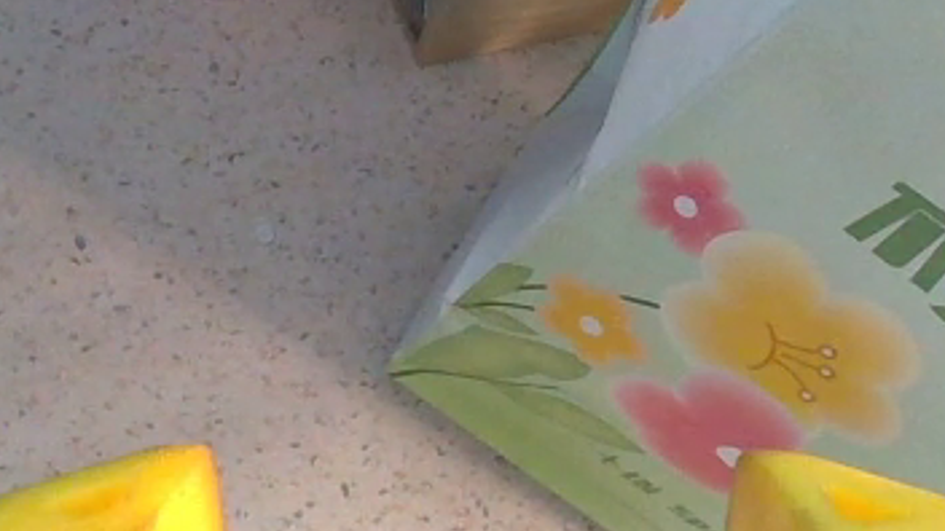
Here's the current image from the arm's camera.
Does the paper bag seen at x=927, y=178 come after or before the image centre in a right-to-left scan?
A) before B) after
A

Someone facing the camera is told to glance toward the paper bag seen at x=927, y=178. With 12 o'clock straight ahead, should they glance nearer 9 o'clock or 3 o'clock?
A) 3 o'clock B) 9 o'clock
B

